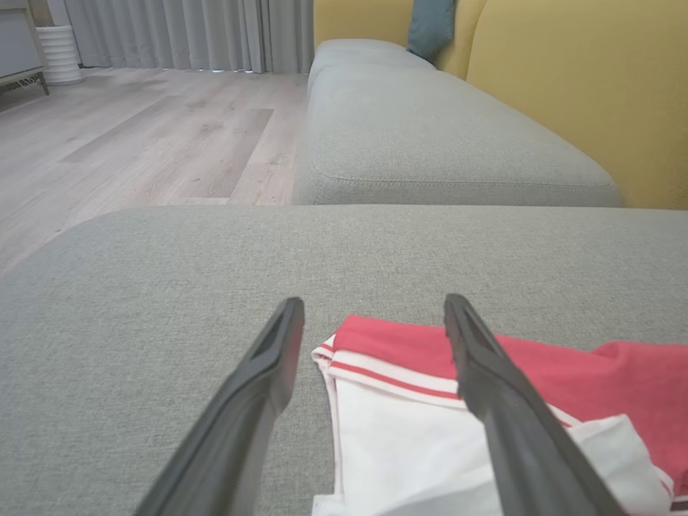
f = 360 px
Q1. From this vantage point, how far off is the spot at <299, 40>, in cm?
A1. 325.2 centimetres

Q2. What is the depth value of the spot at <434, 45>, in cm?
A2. 164.4 centimetres

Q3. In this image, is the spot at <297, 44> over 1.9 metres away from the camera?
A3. Yes

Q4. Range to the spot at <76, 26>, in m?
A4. 3.150 metres

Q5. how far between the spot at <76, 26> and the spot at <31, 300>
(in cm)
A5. 403.3 centimetres

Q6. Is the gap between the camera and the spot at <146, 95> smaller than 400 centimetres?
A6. Yes

